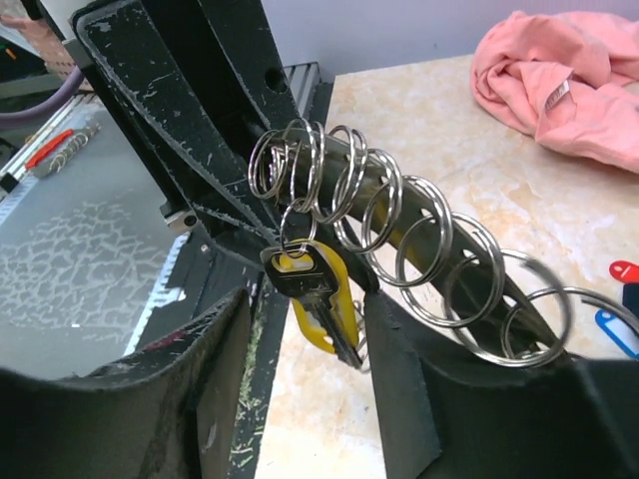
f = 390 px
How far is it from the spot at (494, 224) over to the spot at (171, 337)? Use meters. Roughly 0.382 meters
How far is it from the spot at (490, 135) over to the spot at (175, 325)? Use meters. Roughly 0.439 meters
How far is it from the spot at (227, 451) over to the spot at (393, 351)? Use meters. Roughly 0.053 meters
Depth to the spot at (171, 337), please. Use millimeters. Roughly 96 millimeters
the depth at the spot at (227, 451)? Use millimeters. Roughly 104 millimeters
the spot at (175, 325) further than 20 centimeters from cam Yes
